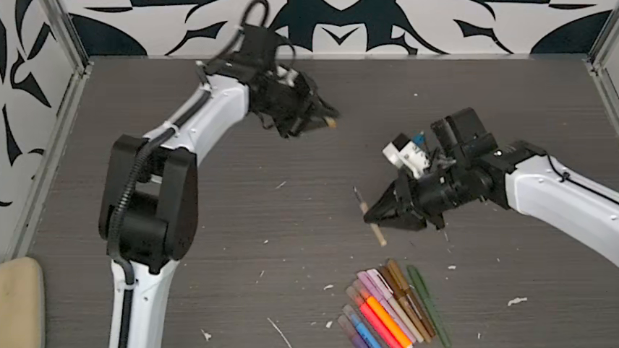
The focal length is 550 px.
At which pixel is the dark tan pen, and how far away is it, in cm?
(396, 272), 90.5 cm
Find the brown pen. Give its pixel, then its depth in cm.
(382, 270), 90.9 cm
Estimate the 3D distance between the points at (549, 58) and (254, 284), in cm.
82.4
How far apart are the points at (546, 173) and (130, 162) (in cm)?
45.7
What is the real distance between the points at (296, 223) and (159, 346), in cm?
34.9
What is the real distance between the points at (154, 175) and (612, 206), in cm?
48.4
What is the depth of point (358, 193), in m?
0.875
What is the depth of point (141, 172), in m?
0.630
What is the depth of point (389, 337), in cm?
83.9
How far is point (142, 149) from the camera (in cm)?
53.7
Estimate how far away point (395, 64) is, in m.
1.254
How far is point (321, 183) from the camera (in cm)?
102.8
